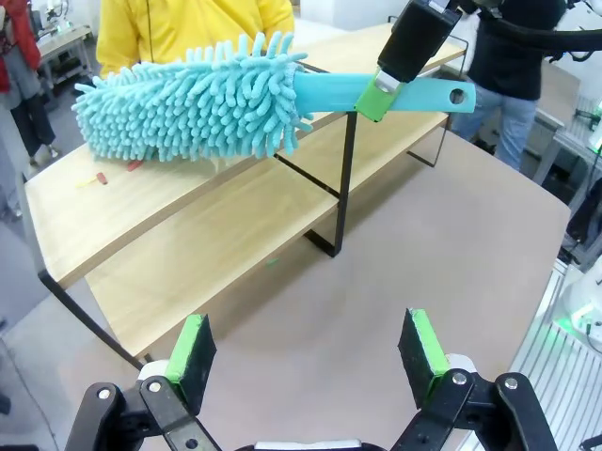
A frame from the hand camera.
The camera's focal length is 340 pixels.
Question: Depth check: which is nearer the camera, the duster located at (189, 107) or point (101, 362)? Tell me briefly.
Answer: It's the duster located at (189, 107).

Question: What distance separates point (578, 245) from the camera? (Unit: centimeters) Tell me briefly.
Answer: Its depth is about 132.3 cm.

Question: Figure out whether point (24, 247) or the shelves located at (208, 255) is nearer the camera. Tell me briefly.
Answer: The shelves located at (208, 255) is closer to the camera.

